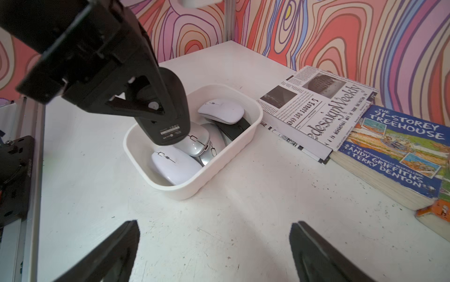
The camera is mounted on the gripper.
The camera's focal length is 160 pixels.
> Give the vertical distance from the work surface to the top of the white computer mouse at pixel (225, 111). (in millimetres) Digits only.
45
